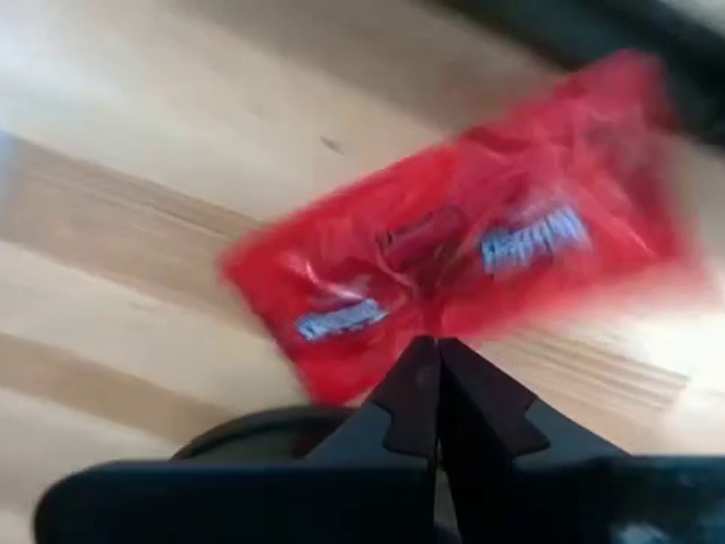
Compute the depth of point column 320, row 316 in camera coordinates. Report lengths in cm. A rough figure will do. 14 cm or so.
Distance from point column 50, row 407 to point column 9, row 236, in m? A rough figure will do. Just about 0.05 m.
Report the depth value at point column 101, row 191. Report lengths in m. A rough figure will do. About 0.14 m.
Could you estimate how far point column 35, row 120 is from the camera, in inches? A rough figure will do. Maybe 5 in.
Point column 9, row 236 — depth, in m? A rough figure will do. Close to 0.14 m.
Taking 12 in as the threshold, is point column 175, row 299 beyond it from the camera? No
